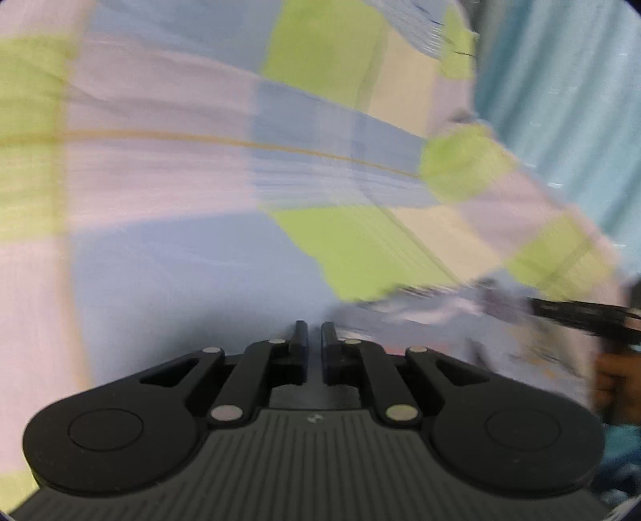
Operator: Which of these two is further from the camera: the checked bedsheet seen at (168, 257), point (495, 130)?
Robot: point (495, 130)
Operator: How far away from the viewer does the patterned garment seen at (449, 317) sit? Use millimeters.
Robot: 206 mm
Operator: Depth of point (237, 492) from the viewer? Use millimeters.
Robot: 35 mm
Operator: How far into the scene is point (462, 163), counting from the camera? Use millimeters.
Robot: 474 mm
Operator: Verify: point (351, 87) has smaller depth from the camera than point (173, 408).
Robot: no
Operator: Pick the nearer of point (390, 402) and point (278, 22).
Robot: point (390, 402)
